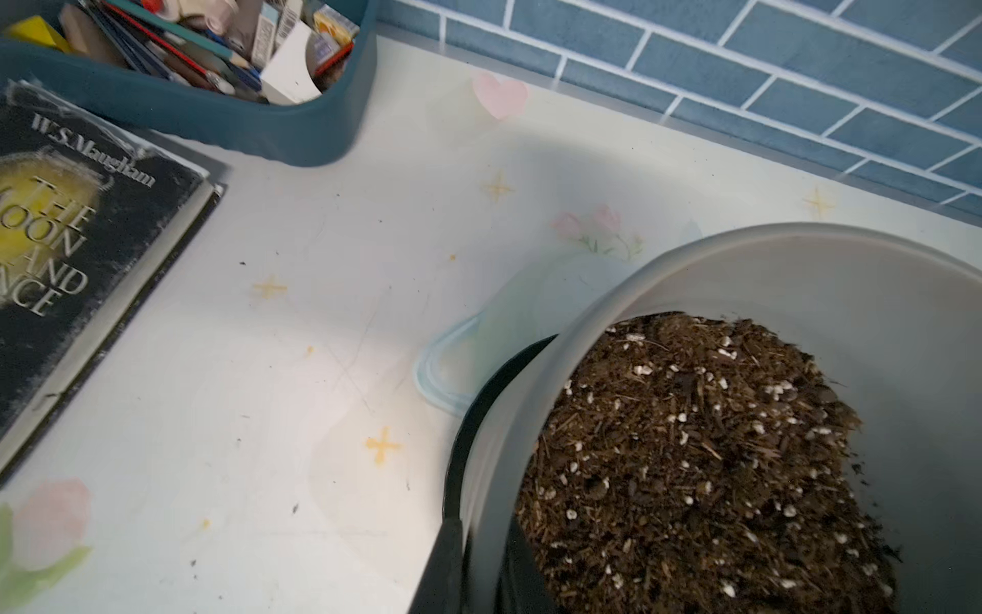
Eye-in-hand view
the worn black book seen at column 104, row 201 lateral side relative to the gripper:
Left
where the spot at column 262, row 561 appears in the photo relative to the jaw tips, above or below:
Below
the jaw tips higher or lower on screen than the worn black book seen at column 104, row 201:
Lower
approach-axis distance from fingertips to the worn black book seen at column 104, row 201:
7 inches
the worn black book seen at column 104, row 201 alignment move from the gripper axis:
Left 10 inches and up 2 inches
